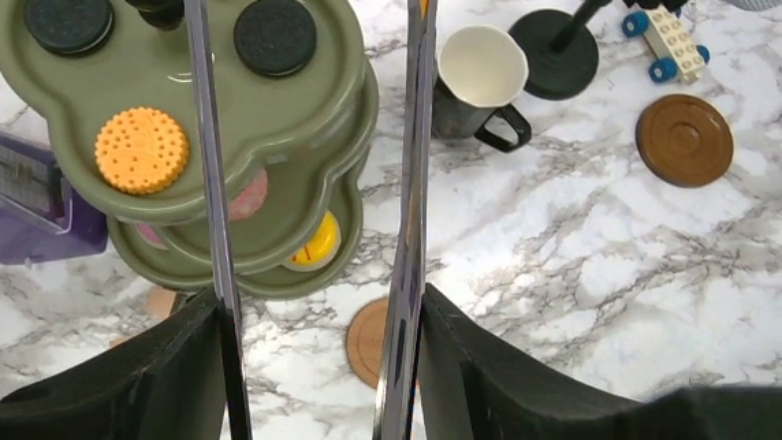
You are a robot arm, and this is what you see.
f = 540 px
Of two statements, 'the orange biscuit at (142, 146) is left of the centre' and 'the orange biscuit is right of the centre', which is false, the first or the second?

the second

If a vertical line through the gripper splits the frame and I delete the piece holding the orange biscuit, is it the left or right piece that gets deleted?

left

